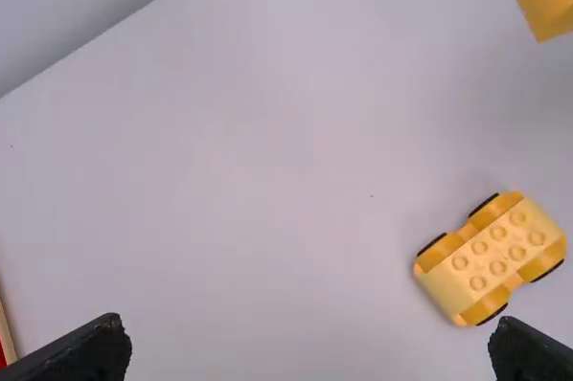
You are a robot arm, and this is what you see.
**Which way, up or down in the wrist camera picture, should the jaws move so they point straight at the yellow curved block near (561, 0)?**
up

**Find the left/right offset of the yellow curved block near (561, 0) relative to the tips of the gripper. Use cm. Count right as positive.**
10.6

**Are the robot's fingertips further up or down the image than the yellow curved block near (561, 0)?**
Down

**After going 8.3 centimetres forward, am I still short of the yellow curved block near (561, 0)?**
Yes

